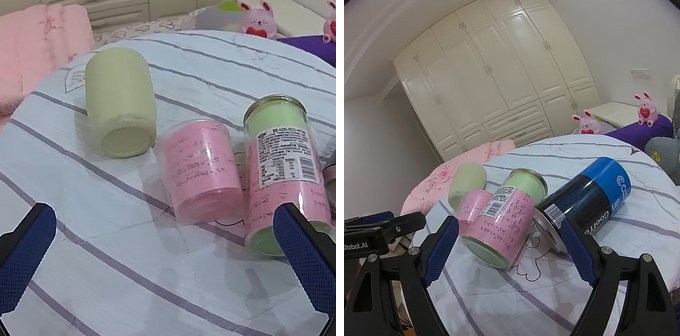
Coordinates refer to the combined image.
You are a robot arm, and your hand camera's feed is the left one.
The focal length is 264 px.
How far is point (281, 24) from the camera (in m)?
1.076
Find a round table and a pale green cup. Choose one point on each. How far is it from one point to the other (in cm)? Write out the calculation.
Round table: at (126, 297), depth ≈ 16.9 cm
Pale green cup: at (120, 103), depth ≈ 24.4 cm
Gap across the image ≈ 15.2 cm
Depth gap = 24.4 - 16.9 = 7.5 cm
Straight-line distance = sqrt(gap across the image^2 + depth gap^2) = sqrt(15.2^2 + 7.5^2) = 16.9 cm
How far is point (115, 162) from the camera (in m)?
0.267
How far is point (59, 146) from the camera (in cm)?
28.6
